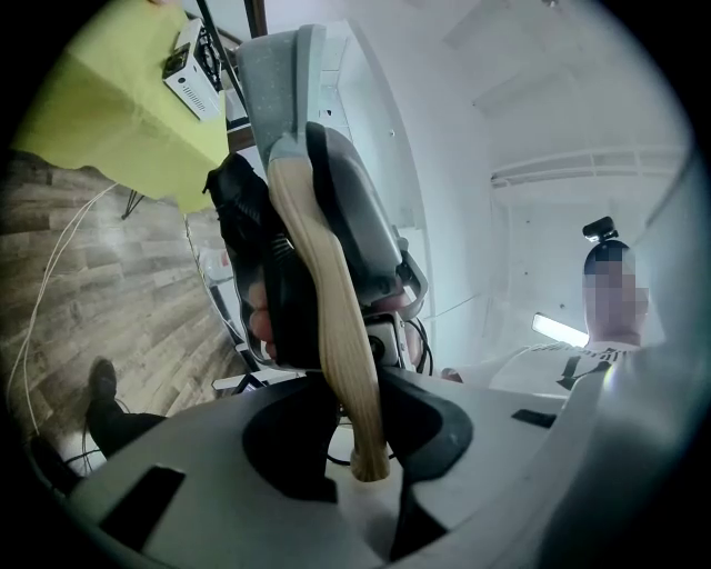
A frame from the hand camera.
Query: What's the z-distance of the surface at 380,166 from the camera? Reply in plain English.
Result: Measured from the camera, the surface at 380,166 is 125.8 inches away.
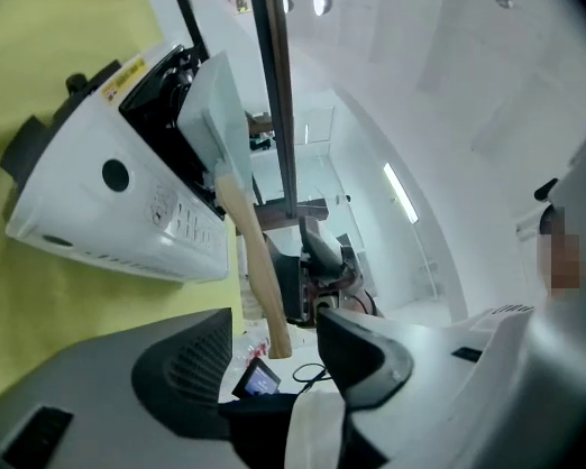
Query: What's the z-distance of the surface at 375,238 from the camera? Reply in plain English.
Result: Measured from the camera, the surface at 375,238 is 130.4 inches away.
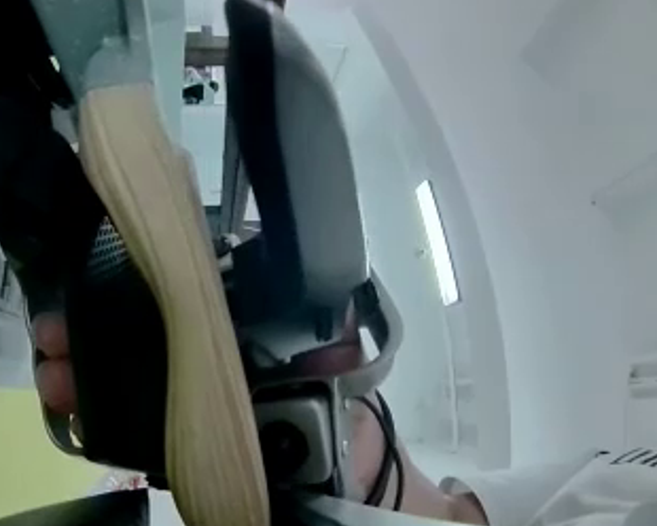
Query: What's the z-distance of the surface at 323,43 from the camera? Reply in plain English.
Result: Measured from the camera, the surface at 323,43 is 124.8 inches away.
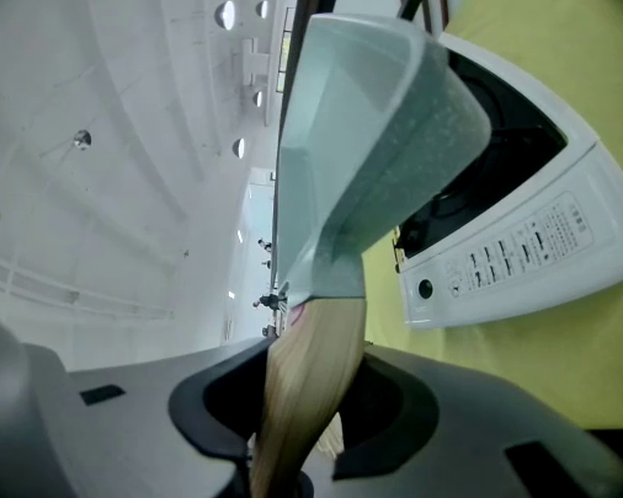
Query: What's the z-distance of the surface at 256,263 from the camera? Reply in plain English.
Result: Measured from the camera, the surface at 256,263 is 266.0 inches away.
